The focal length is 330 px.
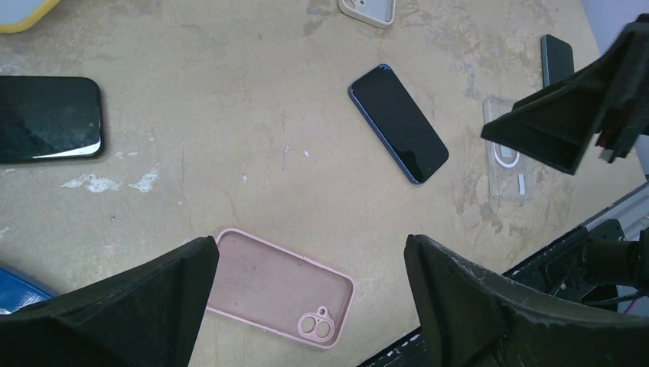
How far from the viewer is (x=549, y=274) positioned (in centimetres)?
45.6

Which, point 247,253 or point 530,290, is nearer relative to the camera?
point 530,290

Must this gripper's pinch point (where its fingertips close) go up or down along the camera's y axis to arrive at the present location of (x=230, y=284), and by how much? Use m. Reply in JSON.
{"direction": "down", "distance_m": 0.066}

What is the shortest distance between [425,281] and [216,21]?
0.34 m

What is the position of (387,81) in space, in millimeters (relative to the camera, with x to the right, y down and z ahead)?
(71, -129, 403)

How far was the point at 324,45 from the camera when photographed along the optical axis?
38.4 cm

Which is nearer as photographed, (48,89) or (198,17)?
(48,89)

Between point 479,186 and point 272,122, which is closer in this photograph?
point 272,122

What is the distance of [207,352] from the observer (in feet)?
0.96

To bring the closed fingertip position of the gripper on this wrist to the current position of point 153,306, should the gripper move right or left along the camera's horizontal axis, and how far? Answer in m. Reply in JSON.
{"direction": "left", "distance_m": 0.043}

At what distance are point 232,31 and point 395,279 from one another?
32.4 centimetres

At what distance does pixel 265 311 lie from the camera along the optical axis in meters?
0.32

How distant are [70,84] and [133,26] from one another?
0.263 ft

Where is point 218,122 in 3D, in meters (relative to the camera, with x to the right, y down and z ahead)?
(-0.110, -0.063, 0.325)

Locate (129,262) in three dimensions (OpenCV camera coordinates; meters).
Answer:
(-0.171, 0.065, 0.280)

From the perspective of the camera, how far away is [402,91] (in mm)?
410

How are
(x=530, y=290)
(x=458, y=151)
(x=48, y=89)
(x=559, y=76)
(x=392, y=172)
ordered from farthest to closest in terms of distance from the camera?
(x=559, y=76)
(x=458, y=151)
(x=392, y=172)
(x=48, y=89)
(x=530, y=290)

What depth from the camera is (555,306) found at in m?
0.07

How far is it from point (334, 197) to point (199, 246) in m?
0.24

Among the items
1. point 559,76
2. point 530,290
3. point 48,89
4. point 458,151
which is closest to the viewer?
point 530,290

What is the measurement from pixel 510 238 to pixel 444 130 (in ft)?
0.59

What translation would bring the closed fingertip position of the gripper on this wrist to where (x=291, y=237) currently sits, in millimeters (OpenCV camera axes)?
(-31, 27, 188)

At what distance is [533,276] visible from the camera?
455mm

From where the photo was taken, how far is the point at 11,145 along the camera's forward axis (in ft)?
0.84

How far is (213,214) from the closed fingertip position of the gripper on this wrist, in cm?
19.2

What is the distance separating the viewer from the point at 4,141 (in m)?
0.25

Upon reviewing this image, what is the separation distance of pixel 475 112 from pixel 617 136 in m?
0.23
